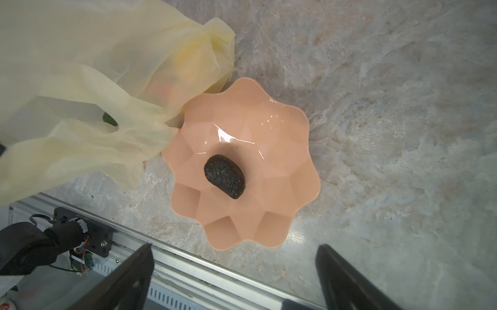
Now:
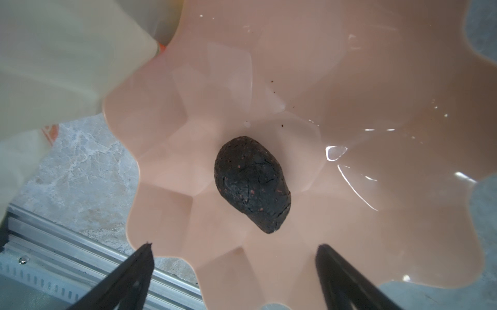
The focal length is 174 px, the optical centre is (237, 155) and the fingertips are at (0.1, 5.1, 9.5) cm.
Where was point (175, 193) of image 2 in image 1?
[191, 188]
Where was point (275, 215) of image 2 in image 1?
[232, 183]
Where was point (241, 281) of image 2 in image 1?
[229, 232]
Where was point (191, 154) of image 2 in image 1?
[196, 169]
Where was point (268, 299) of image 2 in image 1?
[243, 238]
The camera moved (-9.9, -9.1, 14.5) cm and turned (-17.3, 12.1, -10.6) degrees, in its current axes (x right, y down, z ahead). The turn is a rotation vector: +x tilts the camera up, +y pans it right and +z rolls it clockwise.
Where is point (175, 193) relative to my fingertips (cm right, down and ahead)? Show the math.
In image 1: (191, 188)
Lens distortion: small
Without the rotation = (191, 188) rotated by (17.3, -12.1, 10.6) degrees = (148, 122)
Shift in y = 122 - 193 = -71 px
Pixels from centre = 122 - 155 = -33 px
Depth = (focal length * move down - pixels from centre * move ahead) / shift = (174 * (-9.1) - (-33) * 14.5) / (-71) = (-1583.4 - (-478.5)) / (-71) = -1104.9 / (-71) = 15.6 cm
Right of the camera ≈ -5.5 cm
Down from the camera ≈ 3.1 cm
Offset = (right, down, depth) - fingertips = (-5.5, 3.1, 15.6) - (0.1, 5.1, 9.5) = (-5.6, -2.0, 6.1) cm
If I closed now, would that point be between the fingertips? no
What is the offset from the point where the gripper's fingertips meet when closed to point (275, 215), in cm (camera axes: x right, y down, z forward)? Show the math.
In image 1: (232, 183)
Lens distortion: small
Without the rotation = (232, 183) rotated by (17.3, -12.1, 10.6) degrees = (194, 125)
Shift in y = 125 - 215 = -90 px
Pixels from centre = 125 - 155 = -30 px
Depth = (focal length * move down - pixels from centre * move ahead) / shift = (174 * (-9.1) - (-30) * 14.5) / (-90) = (-1583.4 - (-435)) / (-90) = -1148.4 / (-90) = 12.8 cm
Right of the camera ≈ 2.7 cm
Down from the camera ≈ 4.1 cm
Offset = (right, down, depth) - fingertips = (2.7, 4.1, 12.8) - (0.1, 5.1, 9.5) = (2.6, -1.0, 3.3) cm
If I closed now, would that point be between the fingertips? no
